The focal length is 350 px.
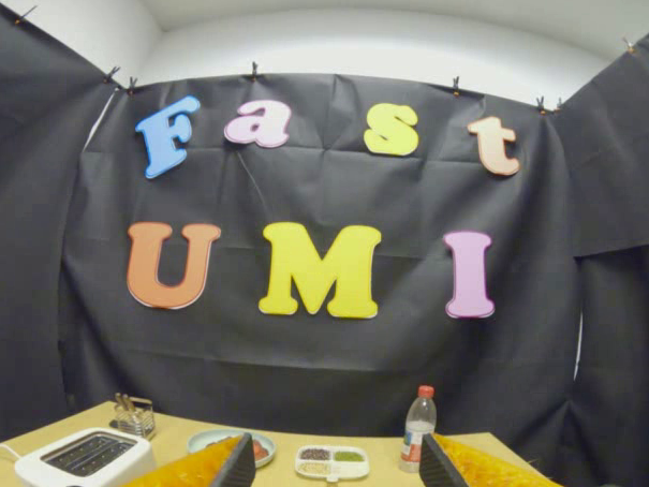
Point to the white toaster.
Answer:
(83, 461)

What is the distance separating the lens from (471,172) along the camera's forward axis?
1111 millimetres

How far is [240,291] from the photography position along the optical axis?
1017 mm

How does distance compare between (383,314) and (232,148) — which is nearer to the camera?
(383,314)

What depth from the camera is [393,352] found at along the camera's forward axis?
3.118 feet

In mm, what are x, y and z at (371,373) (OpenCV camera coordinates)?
(135, 433, 934)

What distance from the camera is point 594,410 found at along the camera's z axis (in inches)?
27.54

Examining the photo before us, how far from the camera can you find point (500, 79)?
1271 mm

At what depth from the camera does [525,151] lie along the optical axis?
113.1 cm

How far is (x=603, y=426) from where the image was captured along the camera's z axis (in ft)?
2.078

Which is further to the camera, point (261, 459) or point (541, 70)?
point (541, 70)

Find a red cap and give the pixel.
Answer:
(426, 392)

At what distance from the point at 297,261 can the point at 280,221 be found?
0.155m

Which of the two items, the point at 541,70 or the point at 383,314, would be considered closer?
the point at 383,314

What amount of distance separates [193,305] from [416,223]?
755mm

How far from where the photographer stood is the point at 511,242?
1021mm

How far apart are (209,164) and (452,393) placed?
46.41 inches

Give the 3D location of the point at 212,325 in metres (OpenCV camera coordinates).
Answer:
(-0.342, 0.274, 0.981)

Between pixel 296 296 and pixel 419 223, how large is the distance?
1.524 ft

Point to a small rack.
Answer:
(135,414)
